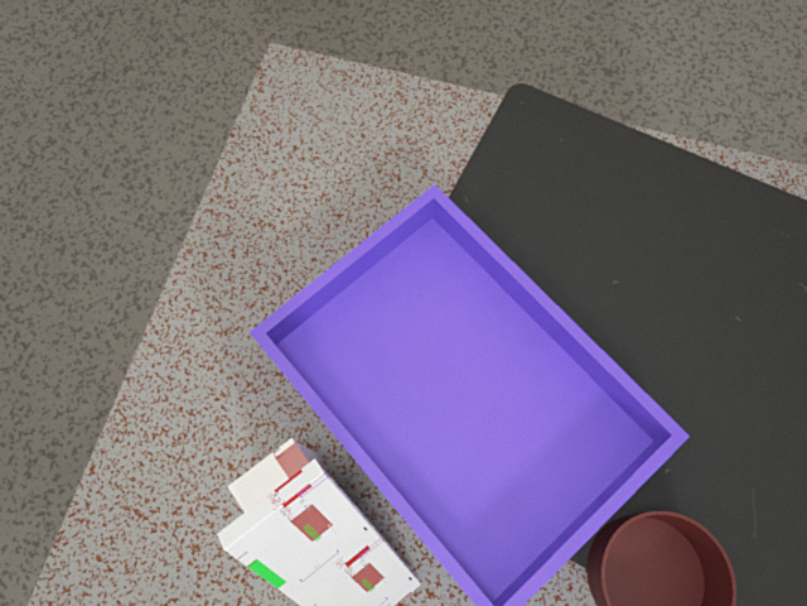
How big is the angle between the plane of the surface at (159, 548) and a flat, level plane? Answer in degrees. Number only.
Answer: 0
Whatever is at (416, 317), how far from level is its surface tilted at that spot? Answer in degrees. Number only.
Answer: 0
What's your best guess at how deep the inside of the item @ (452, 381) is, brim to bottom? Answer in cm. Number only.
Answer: 3
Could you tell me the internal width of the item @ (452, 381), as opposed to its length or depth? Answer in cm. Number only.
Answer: 15
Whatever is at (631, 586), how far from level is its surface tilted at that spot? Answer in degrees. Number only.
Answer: 0
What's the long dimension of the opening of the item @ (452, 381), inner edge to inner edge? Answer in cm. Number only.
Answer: 22
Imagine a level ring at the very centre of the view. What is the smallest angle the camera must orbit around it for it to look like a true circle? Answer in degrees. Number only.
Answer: 19
